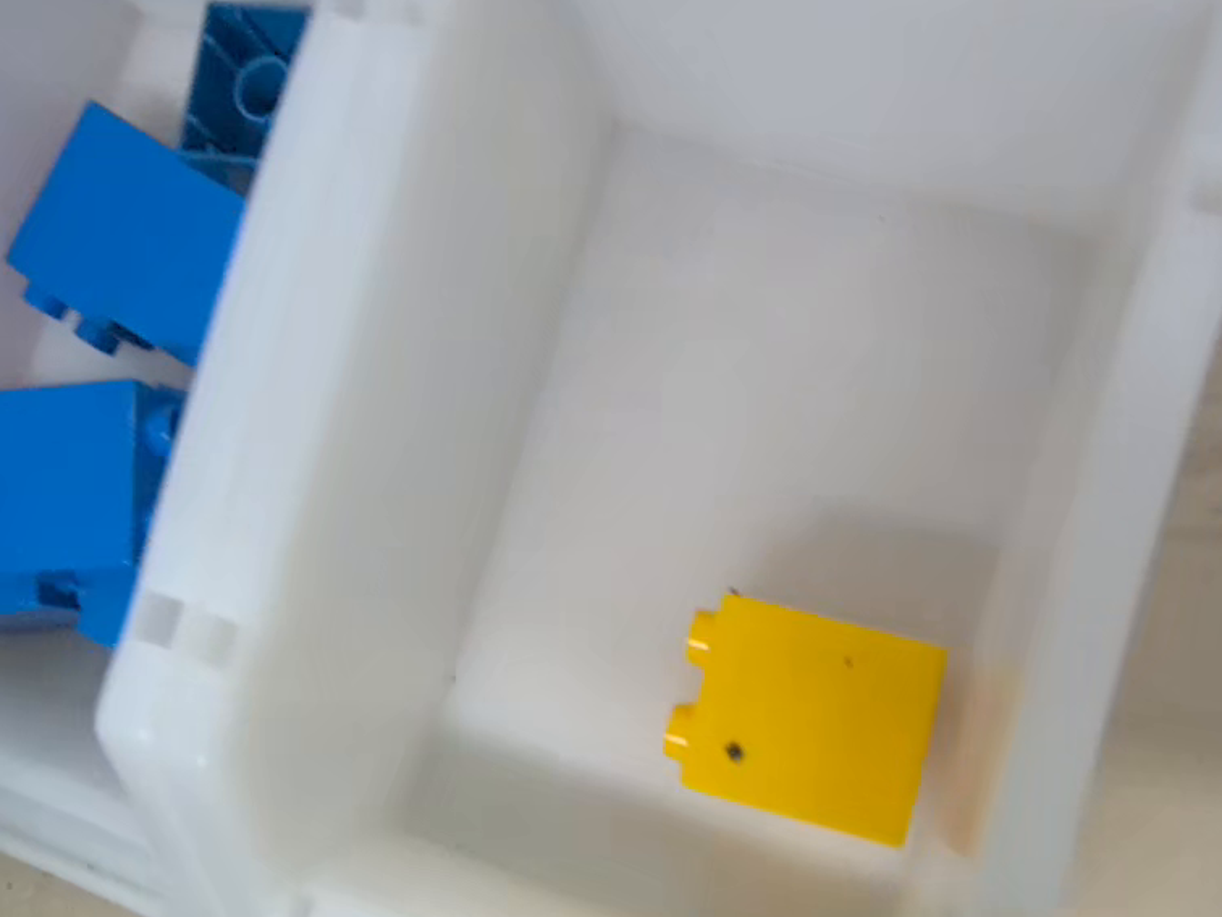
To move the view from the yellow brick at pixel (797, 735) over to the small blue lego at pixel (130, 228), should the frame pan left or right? left
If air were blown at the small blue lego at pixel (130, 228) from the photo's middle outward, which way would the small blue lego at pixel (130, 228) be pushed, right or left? left
